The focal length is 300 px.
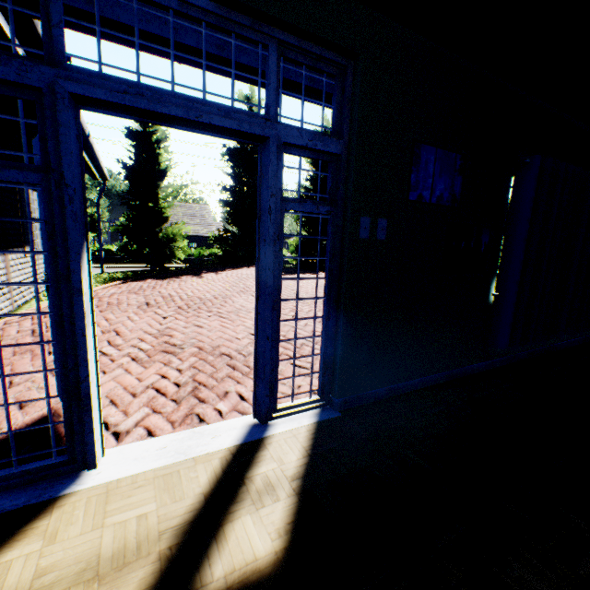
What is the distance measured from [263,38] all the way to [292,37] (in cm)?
22

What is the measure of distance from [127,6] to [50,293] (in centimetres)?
248

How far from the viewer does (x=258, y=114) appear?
2.04 metres

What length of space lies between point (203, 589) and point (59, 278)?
1.71 metres

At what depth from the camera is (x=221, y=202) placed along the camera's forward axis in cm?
1917

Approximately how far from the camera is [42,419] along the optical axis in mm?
2555

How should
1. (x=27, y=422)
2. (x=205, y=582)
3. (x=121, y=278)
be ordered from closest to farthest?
1. (x=205, y=582)
2. (x=27, y=422)
3. (x=121, y=278)

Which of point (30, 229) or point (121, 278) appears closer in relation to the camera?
point (30, 229)

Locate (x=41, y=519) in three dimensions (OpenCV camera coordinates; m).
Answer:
(-1.34, 1.18, 1.56)

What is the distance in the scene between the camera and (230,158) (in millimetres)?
17406

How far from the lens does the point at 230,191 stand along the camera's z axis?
60.6 ft

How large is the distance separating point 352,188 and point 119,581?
2.67 metres

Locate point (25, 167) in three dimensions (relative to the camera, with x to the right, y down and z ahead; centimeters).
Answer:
(-143, -68, 157)

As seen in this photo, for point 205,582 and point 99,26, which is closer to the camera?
point 205,582

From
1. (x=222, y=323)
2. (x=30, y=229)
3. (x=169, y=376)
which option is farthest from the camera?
(x=30, y=229)

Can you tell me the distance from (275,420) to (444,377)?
6.87 ft

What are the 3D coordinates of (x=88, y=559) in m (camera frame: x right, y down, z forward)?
(-0.96, 1.23, 1.38)

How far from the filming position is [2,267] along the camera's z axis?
17.2 ft

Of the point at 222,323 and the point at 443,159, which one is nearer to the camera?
the point at 443,159

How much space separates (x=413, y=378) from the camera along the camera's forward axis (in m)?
3.15

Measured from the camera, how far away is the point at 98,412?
193 centimetres

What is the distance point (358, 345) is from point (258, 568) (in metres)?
1.72

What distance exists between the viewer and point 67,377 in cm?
178
